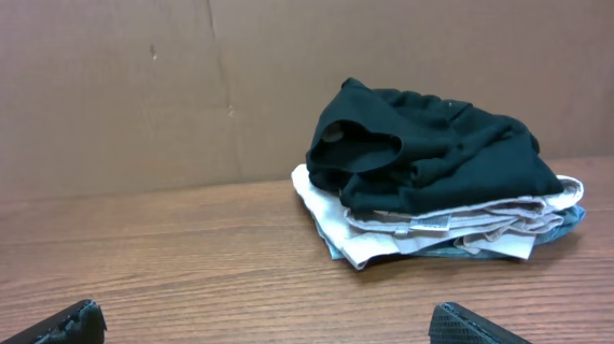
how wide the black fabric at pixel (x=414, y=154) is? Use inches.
~9.5 inches

